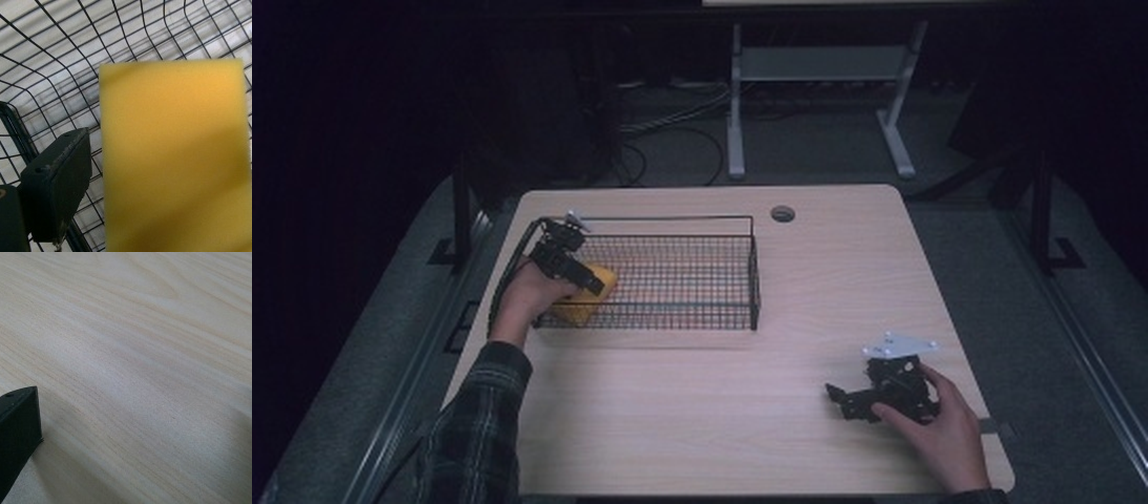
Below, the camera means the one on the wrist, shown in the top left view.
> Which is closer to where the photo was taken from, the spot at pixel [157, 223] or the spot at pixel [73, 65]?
The spot at pixel [157, 223].
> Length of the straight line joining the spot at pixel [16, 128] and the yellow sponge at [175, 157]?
10 centimetres.
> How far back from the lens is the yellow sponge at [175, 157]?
10 centimetres.
